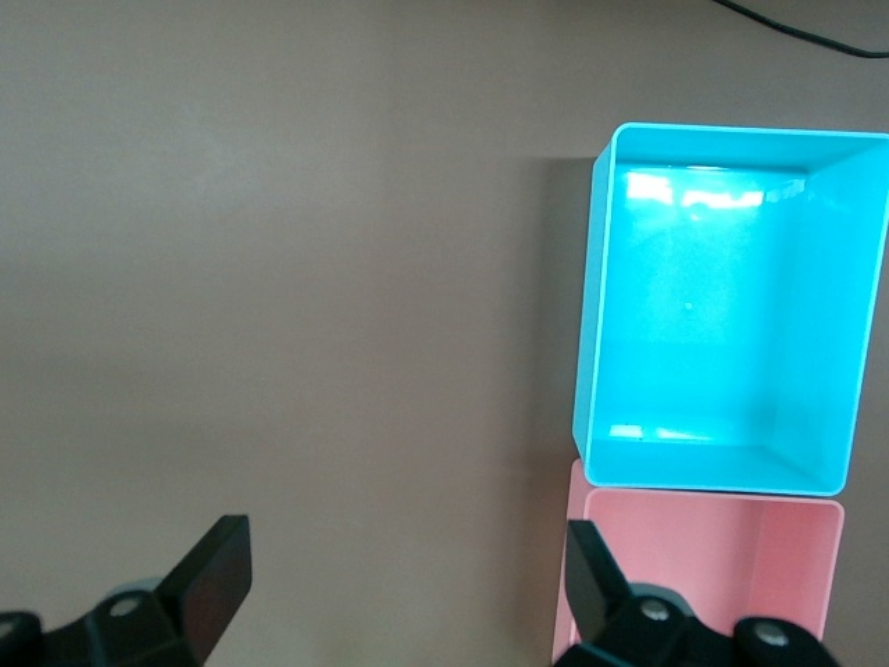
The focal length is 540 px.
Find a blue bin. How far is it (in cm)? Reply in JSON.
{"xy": [736, 242], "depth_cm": 55.9}
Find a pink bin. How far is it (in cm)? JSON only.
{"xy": [742, 556], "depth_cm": 60.6}
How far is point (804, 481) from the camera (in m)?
0.504
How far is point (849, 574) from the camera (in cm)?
61.0
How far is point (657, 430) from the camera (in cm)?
59.1
